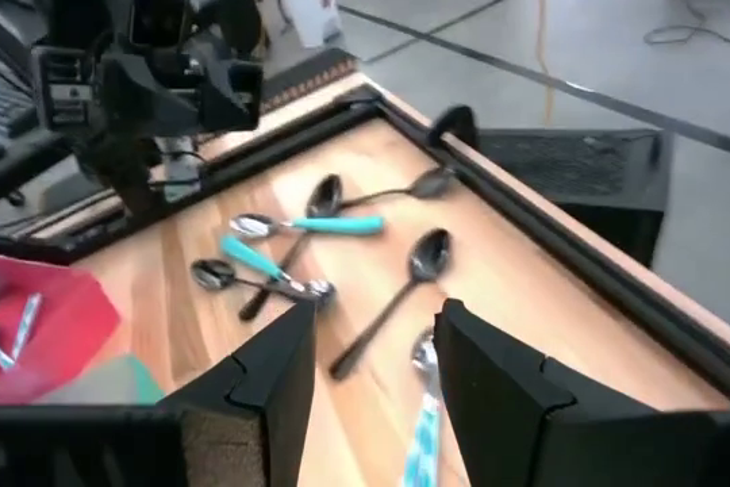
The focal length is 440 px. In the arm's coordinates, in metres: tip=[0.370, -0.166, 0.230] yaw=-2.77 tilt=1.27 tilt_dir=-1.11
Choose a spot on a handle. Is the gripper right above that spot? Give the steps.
Handle: at (234, 248)
Going straight down, the gripper lands: below the picture
Error right in the picture ≈ -0.192 m
Error up in the picture ≈ 0.326 m
Picture right, in the arm's axes = (cos(yaw), sin(yaw)) = (cos(-2.77), sin(-2.77)) = (-0.932, -0.363)
Picture up, in the arm's axes = (-sin(yaw), cos(yaw)) = (0.363, -0.932)
Move = error right · picture right + error up · picture up = -0.192 · (-0.932, -0.363) + 0.326 · (0.363, -0.932) = (0.297, -0.234) m
Goal = tip + move = (0.370, -0.166) + (0.297, -0.234) = (0.667, -0.400) m
Length of the move = √(0.297² + (-0.234)²) = 0.378 m
Lined up (within 0.02 m)? 0.378 ≥ 0.02, so no
